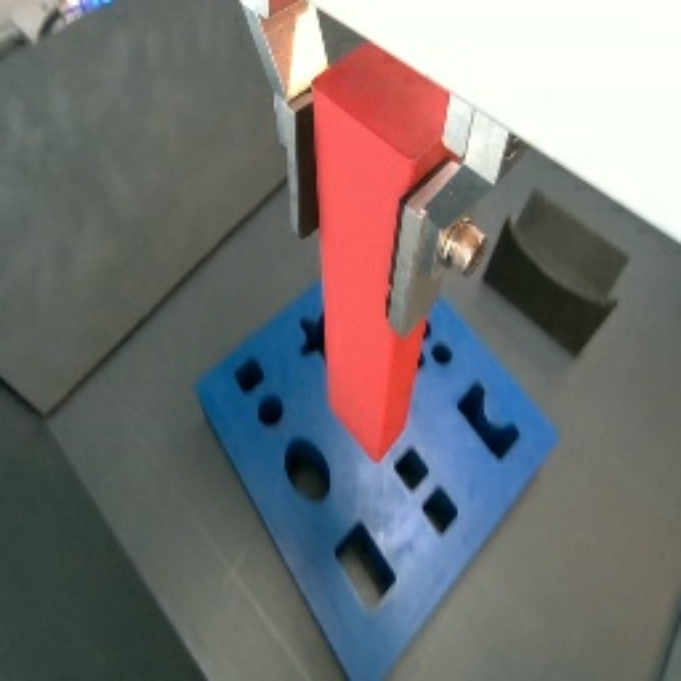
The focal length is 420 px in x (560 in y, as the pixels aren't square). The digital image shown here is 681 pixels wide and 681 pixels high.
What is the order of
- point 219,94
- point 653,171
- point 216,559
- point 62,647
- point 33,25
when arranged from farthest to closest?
point 33,25
point 219,94
point 216,559
point 62,647
point 653,171

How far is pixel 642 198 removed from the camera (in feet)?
0.21

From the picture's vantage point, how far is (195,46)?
453 mm

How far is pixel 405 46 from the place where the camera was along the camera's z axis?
0.270 ft

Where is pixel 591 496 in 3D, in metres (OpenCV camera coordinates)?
(0.244, 0.108, 0.388)

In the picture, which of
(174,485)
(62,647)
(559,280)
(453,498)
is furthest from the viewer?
(559,280)

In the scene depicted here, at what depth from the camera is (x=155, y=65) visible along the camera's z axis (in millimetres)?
432

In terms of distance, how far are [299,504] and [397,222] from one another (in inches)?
9.59

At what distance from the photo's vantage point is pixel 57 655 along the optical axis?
0.23m

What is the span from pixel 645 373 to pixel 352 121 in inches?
18.38

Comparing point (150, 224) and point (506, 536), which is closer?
point (506, 536)

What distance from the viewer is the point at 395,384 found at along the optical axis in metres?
0.19

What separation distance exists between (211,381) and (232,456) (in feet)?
0.19

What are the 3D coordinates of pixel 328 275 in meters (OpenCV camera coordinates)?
(-0.002, -0.022, 0.177)

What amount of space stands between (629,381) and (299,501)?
1.193 feet

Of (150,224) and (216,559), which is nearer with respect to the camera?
(216,559)

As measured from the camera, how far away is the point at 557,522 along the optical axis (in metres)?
0.38

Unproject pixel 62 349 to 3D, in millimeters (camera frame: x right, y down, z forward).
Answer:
(-262, 5, 401)

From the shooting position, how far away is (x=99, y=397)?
412mm

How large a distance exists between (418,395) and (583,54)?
318 millimetres

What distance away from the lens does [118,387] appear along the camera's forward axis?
1.369 feet

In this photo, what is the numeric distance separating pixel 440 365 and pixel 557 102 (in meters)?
0.33

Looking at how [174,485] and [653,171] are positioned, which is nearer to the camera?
[653,171]
